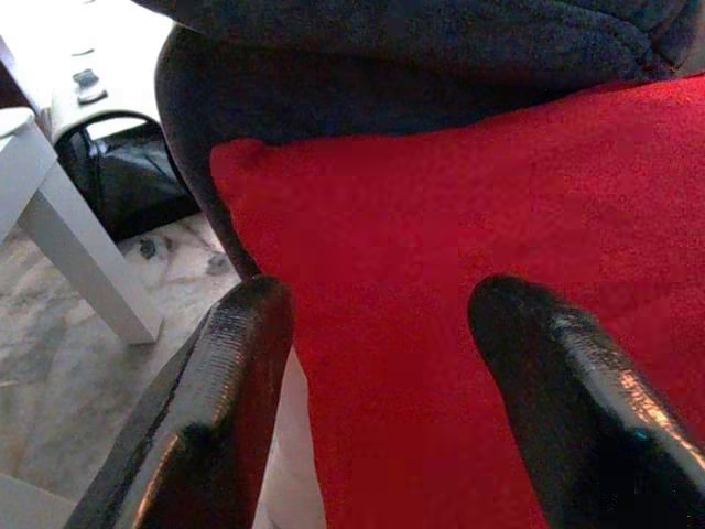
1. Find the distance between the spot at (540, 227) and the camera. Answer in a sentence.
From the viewpoint of this photo, the spot at (540, 227) is 15.2 cm away.
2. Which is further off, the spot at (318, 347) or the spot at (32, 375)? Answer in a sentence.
Of the spot at (318, 347) and the spot at (32, 375), the one sitting further away is the spot at (32, 375).
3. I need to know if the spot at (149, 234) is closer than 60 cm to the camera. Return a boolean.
false
